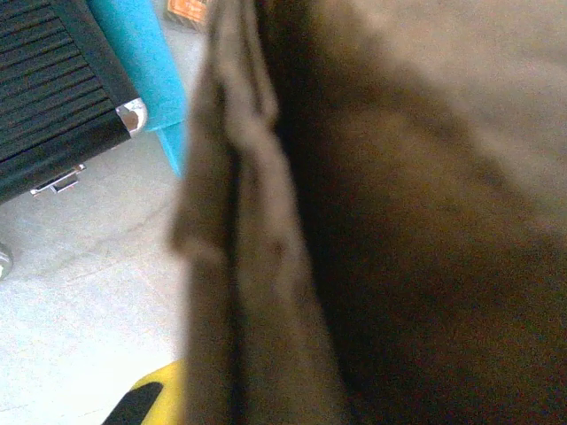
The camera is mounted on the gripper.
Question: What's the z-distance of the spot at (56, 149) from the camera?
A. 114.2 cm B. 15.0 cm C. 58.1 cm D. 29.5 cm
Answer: B. 15.0 cm

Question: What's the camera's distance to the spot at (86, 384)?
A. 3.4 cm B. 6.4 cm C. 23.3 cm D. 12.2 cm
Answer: C. 23.3 cm

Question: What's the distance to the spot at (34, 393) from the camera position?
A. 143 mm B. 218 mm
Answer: B. 218 mm

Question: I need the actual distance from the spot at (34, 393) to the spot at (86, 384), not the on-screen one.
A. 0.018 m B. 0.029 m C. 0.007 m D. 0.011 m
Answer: B. 0.029 m

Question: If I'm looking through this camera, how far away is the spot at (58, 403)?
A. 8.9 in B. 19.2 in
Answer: A. 8.9 in

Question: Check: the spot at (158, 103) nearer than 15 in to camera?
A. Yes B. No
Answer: A. Yes

